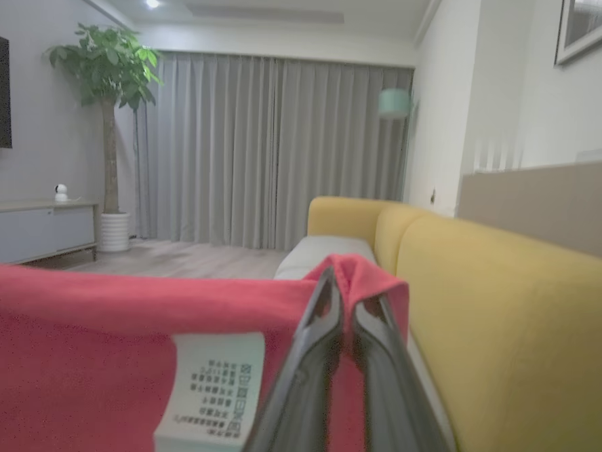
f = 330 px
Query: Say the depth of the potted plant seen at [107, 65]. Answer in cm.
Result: 307.5
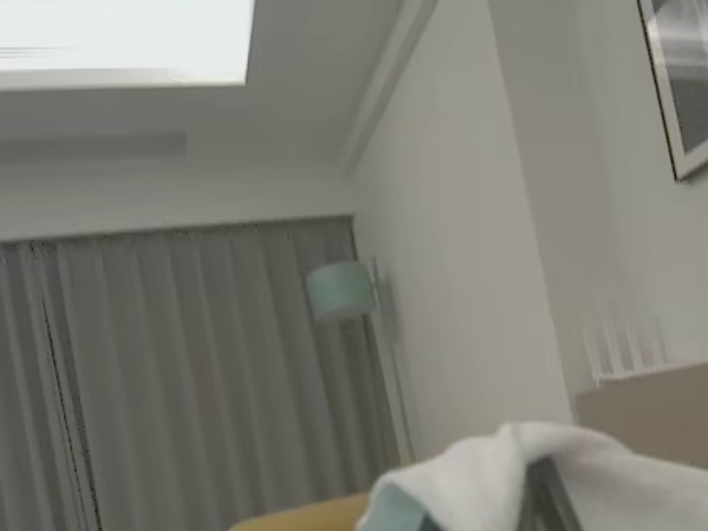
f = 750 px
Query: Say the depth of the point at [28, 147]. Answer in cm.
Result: 362.0
